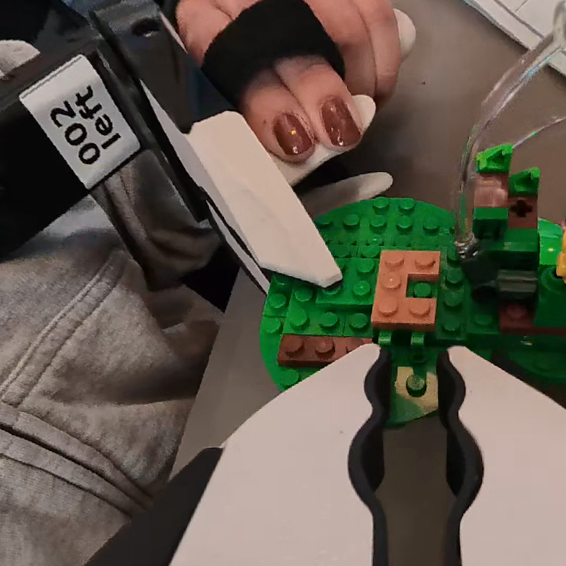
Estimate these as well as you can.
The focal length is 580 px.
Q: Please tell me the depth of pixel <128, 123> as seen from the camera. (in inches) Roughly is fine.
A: 11
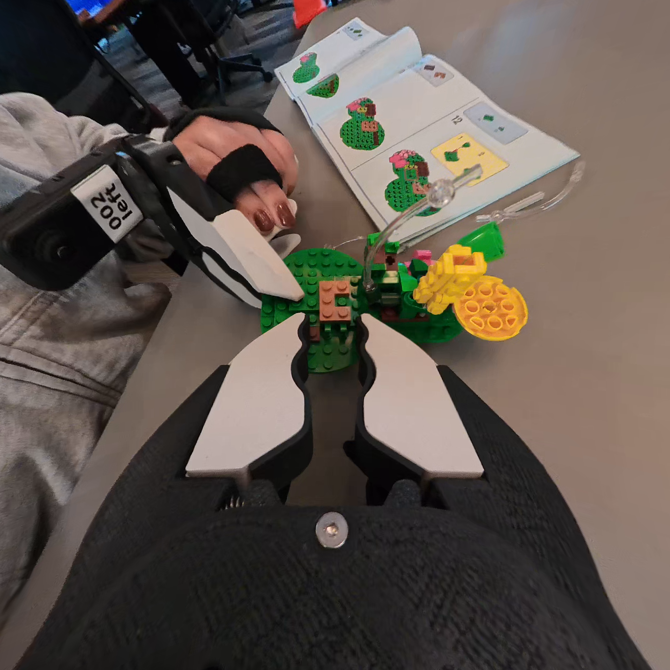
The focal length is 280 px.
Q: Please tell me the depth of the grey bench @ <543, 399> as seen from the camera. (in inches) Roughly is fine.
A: 5
